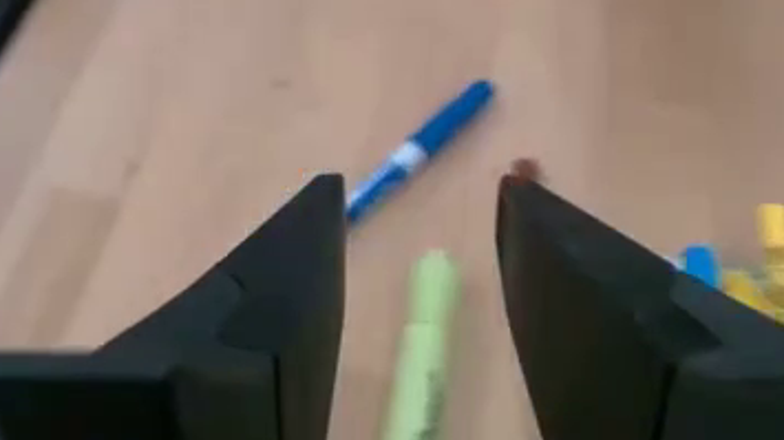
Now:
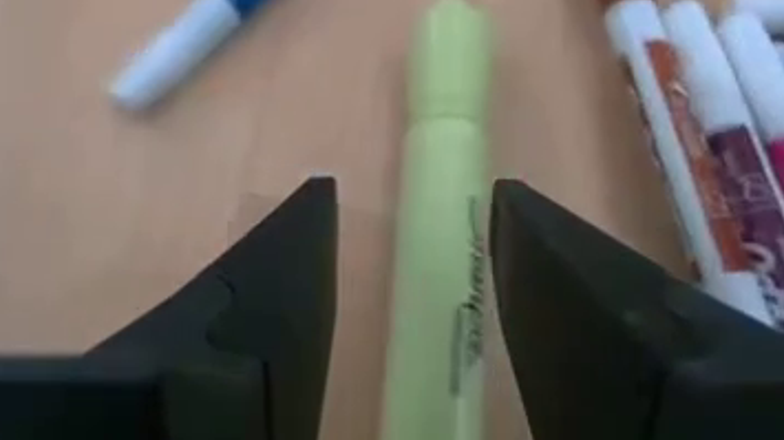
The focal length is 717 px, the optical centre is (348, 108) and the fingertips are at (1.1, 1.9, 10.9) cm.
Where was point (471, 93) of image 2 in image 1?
[441, 310]
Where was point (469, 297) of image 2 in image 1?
[425, 429]
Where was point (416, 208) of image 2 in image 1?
[402, 373]
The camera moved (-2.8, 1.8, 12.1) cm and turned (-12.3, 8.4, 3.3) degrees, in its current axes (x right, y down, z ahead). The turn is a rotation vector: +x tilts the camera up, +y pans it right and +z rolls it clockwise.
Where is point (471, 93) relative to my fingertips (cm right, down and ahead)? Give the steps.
Match in image 1: (441, 310)
Lens distortion: small
With the camera's turn undone = (441, 310) rotated by (12.3, -8.4, -3.3) degrees = (340, 147)
Shift in x = 340 − 471 = -131 px
Pixels from centre = 340 − 348 = -8 px
Depth = (focal length × move right − pixels from centre × move ahead) / shift = (717 × (-2.8) − (-8) × 12.1) / (-131) = (-2007.6 − (-96.8)) / (-131) = -1910.8 / (-131) = 14.6 cm
Right of the camera = (x − centre x) × depth / focal length = (471 − 348) × 14.6 / 717 = 2.5 cm
Down from the camera = (y − centre y) × depth / focal length = (93 − 108) × 14.6 / 717 = -0.3 cm
From the fingertips = (right, down, depth) − fingertips = (2.5, -0.3, 14.6) − (1.1, 1.9, 10.9) = (1.4, -2.2, 3.7) cm
Between the fingers? no
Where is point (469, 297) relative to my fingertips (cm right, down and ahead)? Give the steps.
Match in image 1: (425, 429)
Lens distortion: small
With the camera's turn undone = (425, 429) rotated by (12.3, -8.4, -3.3) degrees = (330, 255)
Shift in x = 330 − 469 = -139 px
Pixels from centre = 330 − 348 = -18 px
Depth = (focal length × move right − pixels from centre × move ahead) / shift = (717 × (-2.8) − (-18) × 12.1) / (-139) = (-2007.6 − (-217.8)) / (-139) = -1789.8 / (-139) = 12.9 cm
Right of the camera = (x − centre x) × depth / focal length = (469 − 348) × 12.9 / 717 = 2.2 cm
Down from the camera = (y − centre y) × depth / focal length = (297 − 108) × 12.9 / 717 = 3.4 cm
From the fingertips = (right, down, depth) − fingertips = (2.2, 3.4, 12.9) − (1.1, 1.9, 10.9) = (1.1, 1.5, 2.0) cm
Between the fingers? no
